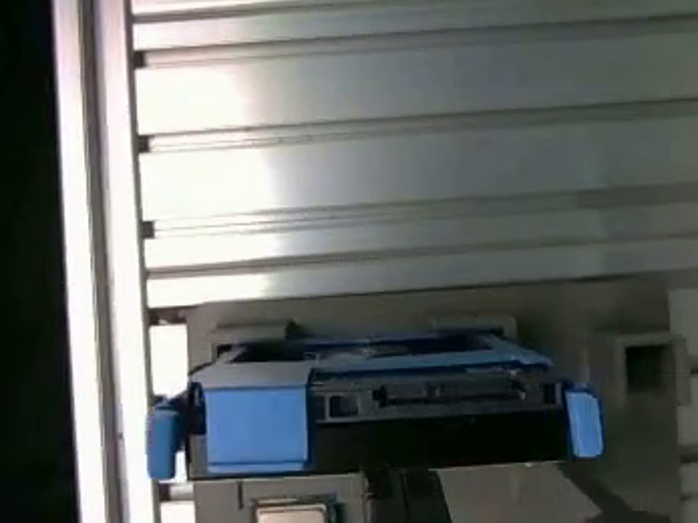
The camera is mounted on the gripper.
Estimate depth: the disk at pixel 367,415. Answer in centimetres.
Roughly 21.2 centimetres
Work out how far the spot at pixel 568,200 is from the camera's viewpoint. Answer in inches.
Roughly 14.4 inches
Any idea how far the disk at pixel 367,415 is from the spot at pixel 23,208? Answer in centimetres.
Roughly 110.4 centimetres
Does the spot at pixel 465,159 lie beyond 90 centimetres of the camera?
No
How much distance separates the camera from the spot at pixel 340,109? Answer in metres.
Roughly 0.365 metres
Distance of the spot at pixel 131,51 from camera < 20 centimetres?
No
